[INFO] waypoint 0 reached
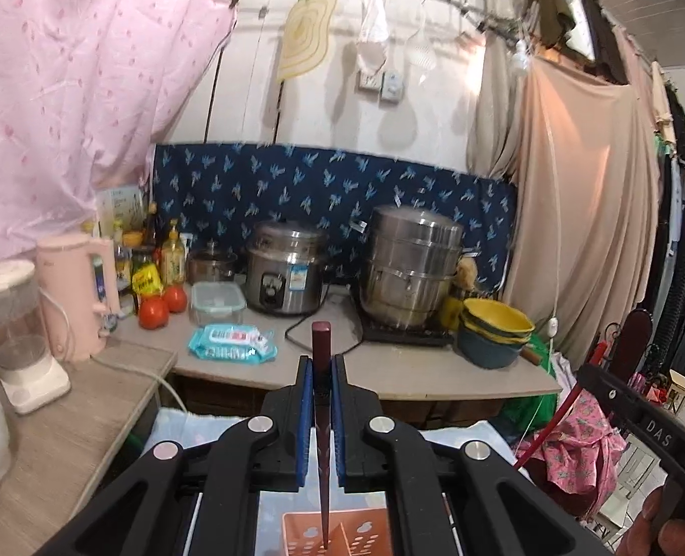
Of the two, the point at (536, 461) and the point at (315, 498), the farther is the point at (536, 461).
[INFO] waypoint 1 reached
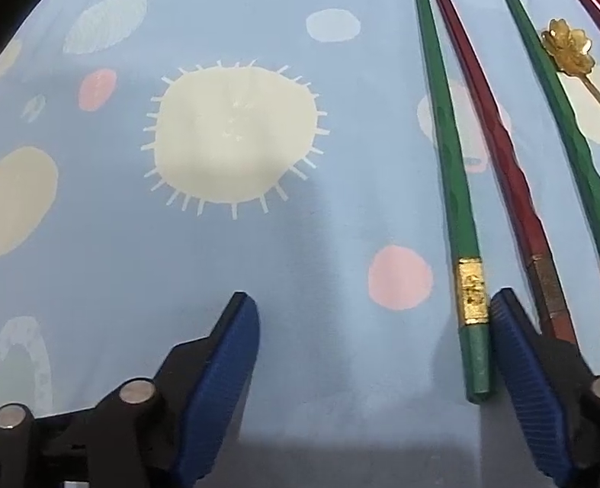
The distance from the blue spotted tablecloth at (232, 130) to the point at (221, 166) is 1.6 cm.
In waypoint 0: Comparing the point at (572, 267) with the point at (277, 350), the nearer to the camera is the point at (277, 350).
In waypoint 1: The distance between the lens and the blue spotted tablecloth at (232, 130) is 16.0 cm.
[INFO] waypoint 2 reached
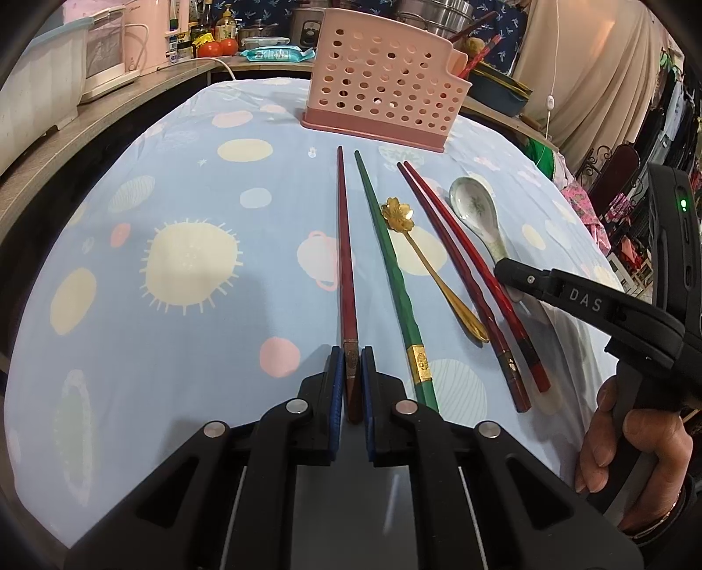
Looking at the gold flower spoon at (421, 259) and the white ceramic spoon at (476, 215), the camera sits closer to the gold flower spoon.
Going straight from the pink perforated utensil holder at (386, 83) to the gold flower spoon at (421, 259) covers 20.5 cm.
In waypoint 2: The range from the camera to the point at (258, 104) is 29.4 cm.
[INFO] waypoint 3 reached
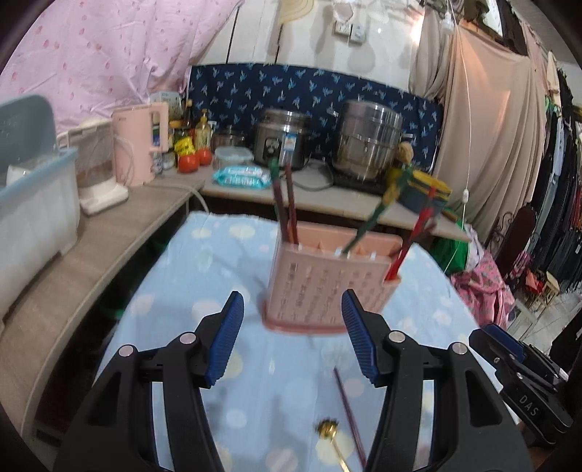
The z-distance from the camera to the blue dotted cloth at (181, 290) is 32.6 cm.
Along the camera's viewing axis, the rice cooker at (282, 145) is 86.5 cm out.
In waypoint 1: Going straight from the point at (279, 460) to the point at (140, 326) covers 5.4 cm.
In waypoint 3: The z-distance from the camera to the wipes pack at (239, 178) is 69.6 cm.
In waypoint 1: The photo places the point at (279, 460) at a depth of 11.0 cm.
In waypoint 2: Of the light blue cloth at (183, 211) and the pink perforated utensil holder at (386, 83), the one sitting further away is the pink perforated utensil holder.
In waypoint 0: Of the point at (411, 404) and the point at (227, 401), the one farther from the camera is the point at (411, 404).
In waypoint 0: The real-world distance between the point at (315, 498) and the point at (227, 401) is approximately 38.2 cm.
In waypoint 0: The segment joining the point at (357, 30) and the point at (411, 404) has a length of 139.8 cm.
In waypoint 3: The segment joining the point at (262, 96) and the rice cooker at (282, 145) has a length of 40.3 cm.
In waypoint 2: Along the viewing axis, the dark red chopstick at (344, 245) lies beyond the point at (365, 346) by 3.5 cm.
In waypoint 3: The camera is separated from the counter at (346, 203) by 74.7 cm.
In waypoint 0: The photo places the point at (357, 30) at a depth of 98.9 cm.
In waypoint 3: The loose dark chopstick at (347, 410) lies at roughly 21.0 cm from the camera.
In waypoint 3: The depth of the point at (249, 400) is 20.8 cm.
